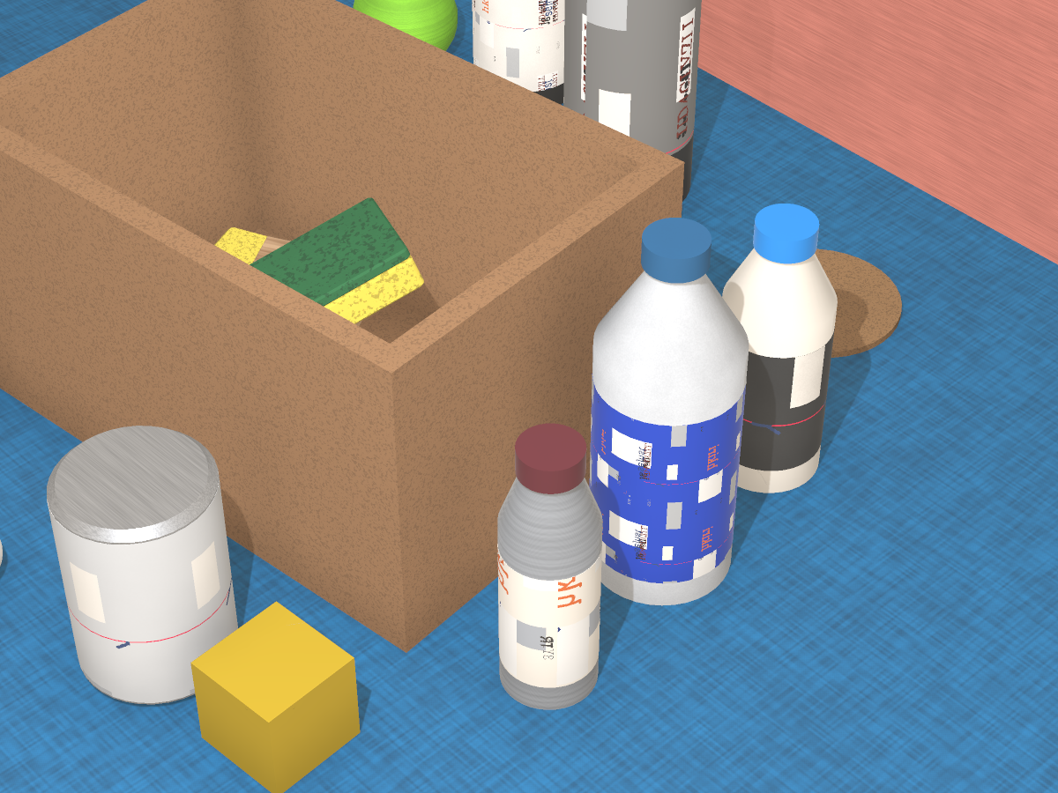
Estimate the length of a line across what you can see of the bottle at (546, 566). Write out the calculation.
Real size ~ 4.4 cm
Opposite edges: (498, 566), (600, 566)
Size in the image = 600 - 498 = 102 px
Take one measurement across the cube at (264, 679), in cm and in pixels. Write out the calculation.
Real size ~ 6.9 cm
Opposite edges: (229, 635), (325, 758)
Size in the image = sqrt((325 - 229)**2 + (758 - 635)**2) = 156 px
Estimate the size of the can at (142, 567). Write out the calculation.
Real size ~ 12.6 cm
Opposite edges: (125, 426), (160, 703)
Size in the image = sqrt((160 - 125)**2 + (703 - 426)**2) = 279 px
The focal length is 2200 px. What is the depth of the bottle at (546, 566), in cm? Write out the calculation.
Distance from the camera = focal length * real size / size in the image = 2200 * 4.4 / 102 = 94.9 cm
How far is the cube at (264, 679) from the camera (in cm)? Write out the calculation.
Distance from the camera = focal length * real size / size in the image = 2200 * 6.9 / 156 = 97.3 cm
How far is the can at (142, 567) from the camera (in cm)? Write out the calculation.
Distance from the camera = focal length * real size / size in the image = 2200 * 12.6 / 279 = 99.4 cm
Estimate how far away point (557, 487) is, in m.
0.913
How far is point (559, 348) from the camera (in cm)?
100.7
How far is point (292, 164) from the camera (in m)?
1.211
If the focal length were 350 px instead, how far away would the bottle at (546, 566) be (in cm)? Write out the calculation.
Distance from the camera = focal length * real size / size in the image = 350 * 4.4 / 102 = 15.1 cm
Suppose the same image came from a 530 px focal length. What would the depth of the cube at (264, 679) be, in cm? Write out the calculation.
Distance from the camera = focal length * real size / size in the image = 530 * 6.9 / 156 = 23.4 cm
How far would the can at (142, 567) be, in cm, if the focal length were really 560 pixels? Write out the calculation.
Distance from the camera = focal length * real size / size in the image = 560 * 12.6 / 279 = 25.3 cm
